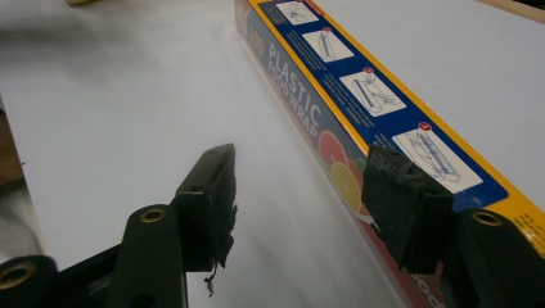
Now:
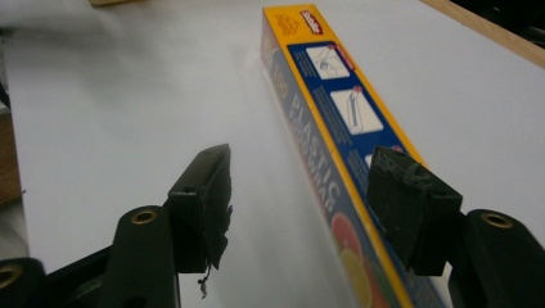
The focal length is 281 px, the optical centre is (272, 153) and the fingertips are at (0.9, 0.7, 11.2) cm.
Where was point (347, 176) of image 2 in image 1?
[327, 96]
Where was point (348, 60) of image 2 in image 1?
[316, 9]
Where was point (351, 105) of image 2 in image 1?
[322, 42]
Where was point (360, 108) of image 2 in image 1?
[331, 43]
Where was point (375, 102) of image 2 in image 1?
[346, 38]
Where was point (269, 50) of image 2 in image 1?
[243, 16]
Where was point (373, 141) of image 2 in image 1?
[346, 64]
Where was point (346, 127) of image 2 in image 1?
[319, 57]
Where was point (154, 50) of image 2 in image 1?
[134, 36]
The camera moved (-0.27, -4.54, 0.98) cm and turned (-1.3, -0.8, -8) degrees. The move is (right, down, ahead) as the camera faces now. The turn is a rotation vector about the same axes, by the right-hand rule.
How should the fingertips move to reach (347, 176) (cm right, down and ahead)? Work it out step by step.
In image 1: (327, 96)
Lens distortion: small
Without the rotation = (327, 96) rotated by (1.3, 0.8, 8) degrees = (339, 98)
Shift in y = 98 − 176 = -78 px
Pixels from centre = 98 − 153 = -55 px
Depth = (focal length × move down − pixels from centre × move ahead) / shift = (281 × (-4.54) − (-55) × 0.98) / (-78) = (-1275.74 − (-53.9)) / (-78) = -1221.84 / (-78) = 15.7 cm
Right of the camera = (x − centre x) × depth / focal length = (347 − 272) × 15.7 / 281 = 4.2 cm
Down from the camera = (y − centre y) × depth / focal length = (176 − 153) × 15.7 / 281 = 1.3 cm
From the fingertips = (right, down, depth) − fingertips = (4.2, 1.3, 15.7) − (0.9, 0.7, 11.2) = (3.3, 0.6, 4.5) cm
Between the fingers? no
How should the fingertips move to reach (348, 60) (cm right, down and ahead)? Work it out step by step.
In image 1: (316, 9)
Lens distortion: small
Without the rotation = (316, 9) rotated by (1.3, 0.8, 8) degrees = (341, 8)
Shift in y = 8 − 60 = -52 px
Pixels from centre = 8 − 153 = -145 px
Depth = (focal length × move down − pixels from centre × move ahead) / shift = (281 × (-4.54) − (-145) × 0.98) / (-52) = (-1275.74 − (-142.1)) / (-52) = -1133.64 / (-52) = 21.8 cm
Right of the camera = (x − centre x) × depth / focal length = (348 − 272) × 21.8 / 281 = 5.9 cm
Down from the camera = (y − centre y) × depth / focal length = (60 − 153) × 21.8 / 281 = -7.2 cm
From the fingertips = (right, down, depth) − fingertips = (5.9, -7.2, 21.8) − (0.9, 0.7, 11.2) = (5.0, -7.9, 10.6) cm
Between the fingers? no
